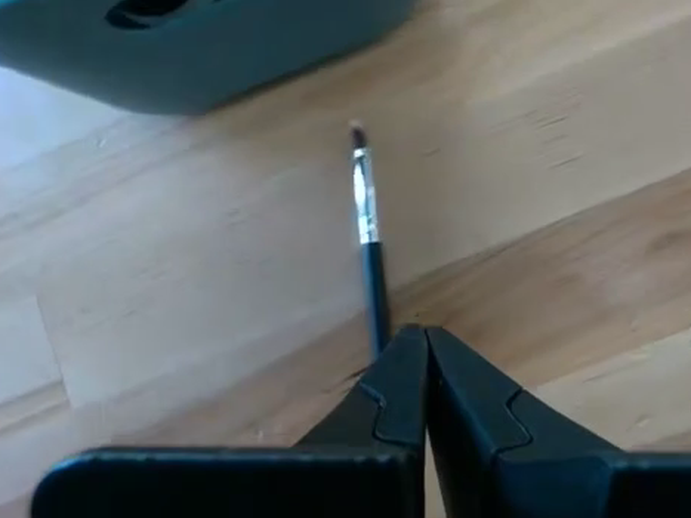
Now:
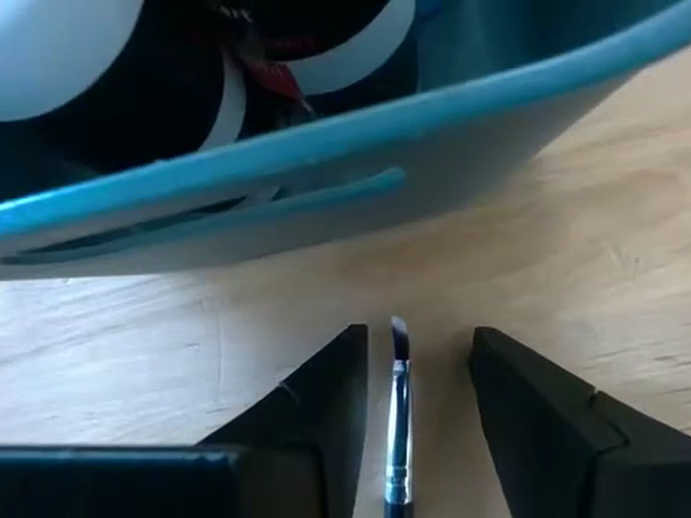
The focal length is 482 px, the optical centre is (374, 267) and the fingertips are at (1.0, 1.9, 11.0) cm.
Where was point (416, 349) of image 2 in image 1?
[371, 140]
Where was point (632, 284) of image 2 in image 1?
[516, 72]
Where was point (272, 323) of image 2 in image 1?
[256, 157]
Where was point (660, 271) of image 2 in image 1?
[537, 58]
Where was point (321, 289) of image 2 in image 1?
[289, 119]
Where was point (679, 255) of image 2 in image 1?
[550, 44]
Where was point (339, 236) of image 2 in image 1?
[301, 66]
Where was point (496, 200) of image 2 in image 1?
[410, 33]
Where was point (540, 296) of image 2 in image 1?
[450, 93]
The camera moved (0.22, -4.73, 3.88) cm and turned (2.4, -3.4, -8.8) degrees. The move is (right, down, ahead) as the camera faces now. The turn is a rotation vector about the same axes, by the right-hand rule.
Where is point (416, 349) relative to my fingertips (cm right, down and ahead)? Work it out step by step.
Match in image 1: (371, 140)
Lens distortion: small
With the camera's turn undone = (371, 140) rotated by (-2.4, 3.4, 8.8) degrees = (417, 164)
Disparity in y = 164 − 349 = -185 px
Pixels from centre = 164 − 267 = -103 px
Depth = (focal length × move down − pixels from centre × move ahead) ÷ disparity = (482 × (-4.73) − (-103) × 3.88) ÷ (-185) = (-2279.86 − (-399.64)) ÷ (-185) = -1880.22 ÷ (-185) = 10.2 cm
Right of the camera = (x − centre x) × depth ÷ focal length = (416 − 374) × 10.2 ÷ 482 = 0.9 cm
Down from the camera = (y − centre y) × depth ÷ focal length = (349 − 267) × 10.2 ÷ 482 = 1.7 cm
From the fingertips = (right, down, depth) − fingertips = (0.9, 1.7, 10.2) − (1.0, 1.9, 11.0) = (-0.1, -0.2, -0.8) cm
Between the fingers? yes
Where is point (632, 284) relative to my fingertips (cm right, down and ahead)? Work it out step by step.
Match in image 1: (516, 72)
Lens distortion: small
With the camera's turn undone = (516, 72) rotated by (-2.4, 3.4, 8.8) degrees = (572, 117)
Disparity in y = 117 − 284 = -167 px
Pixels from centre = 117 − 267 = -150 px
Depth = (focal length × move down − pixels from centre × move ahead) ÷ disparity = (482 × (-4.73) − (-150) × 3.88) ÷ (-167) = (-2279.86 − (-582)) ÷ (-167) = -1697.86 ÷ (-167) = 10.2 cm
Right of the camera = (x − centre x) × depth ÷ focal length = (632 − 374) × 10.2 ÷ 482 = 5.5 cm
Down from the camera = (y − centre y) × depth ÷ focal length = (284 − 267) × 10.2 ÷ 482 = 0.4 cm
From the fingertips = (right, down, depth) − fingertips = (5.5, 0.4, 10.2) − (1.0, 1.9, 11.0) = (4.5, -1.5, -0.8) cm
Between the fingers? maybe
